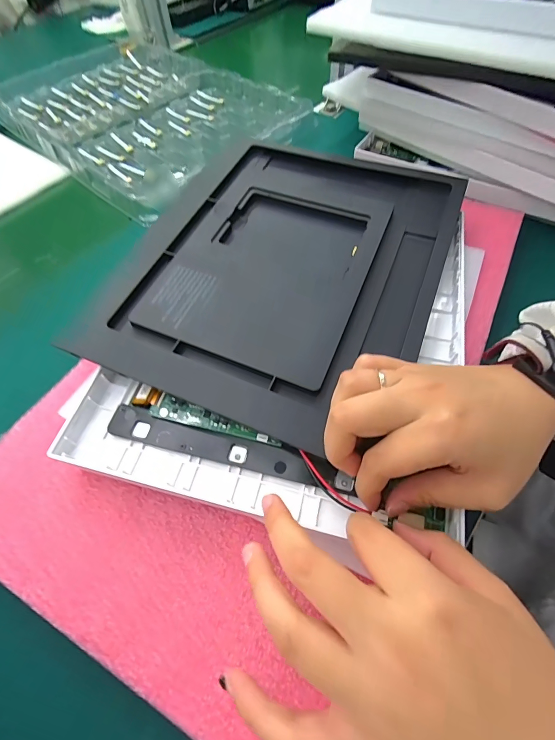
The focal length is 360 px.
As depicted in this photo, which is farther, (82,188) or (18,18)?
(18,18)

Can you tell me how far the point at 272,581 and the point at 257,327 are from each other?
0.18 m

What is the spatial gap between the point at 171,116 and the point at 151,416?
525 mm

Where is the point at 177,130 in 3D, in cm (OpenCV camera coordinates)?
(-14.7, -35.3, 53.4)

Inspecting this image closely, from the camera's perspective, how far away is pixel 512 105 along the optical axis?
0.34 meters

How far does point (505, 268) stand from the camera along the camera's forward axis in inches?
13.16

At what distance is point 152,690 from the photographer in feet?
0.63

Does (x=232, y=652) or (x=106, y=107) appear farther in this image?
(x=106, y=107)

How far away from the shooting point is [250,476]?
0.23 metres

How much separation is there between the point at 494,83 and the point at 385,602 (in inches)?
17.11

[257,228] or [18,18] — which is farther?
[18,18]

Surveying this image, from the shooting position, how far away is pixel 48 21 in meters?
0.93

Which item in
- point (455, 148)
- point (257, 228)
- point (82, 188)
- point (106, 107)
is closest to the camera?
point (257, 228)

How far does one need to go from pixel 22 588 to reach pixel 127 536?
0.209 feet

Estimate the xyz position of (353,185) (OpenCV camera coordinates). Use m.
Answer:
(0.075, -0.180, 0.353)

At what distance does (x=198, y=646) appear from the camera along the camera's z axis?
20.0cm

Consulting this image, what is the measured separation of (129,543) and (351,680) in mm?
155

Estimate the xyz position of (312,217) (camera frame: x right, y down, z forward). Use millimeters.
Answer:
(32, -141, 334)

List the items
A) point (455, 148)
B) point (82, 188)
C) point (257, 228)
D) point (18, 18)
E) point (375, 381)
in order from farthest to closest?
point (18, 18) → point (82, 188) → point (455, 148) → point (257, 228) → point (375, 381)

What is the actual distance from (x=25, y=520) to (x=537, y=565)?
482mm

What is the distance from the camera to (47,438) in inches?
10.45

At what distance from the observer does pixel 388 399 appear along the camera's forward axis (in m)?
0.19

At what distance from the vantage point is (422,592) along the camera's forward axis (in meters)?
0.14
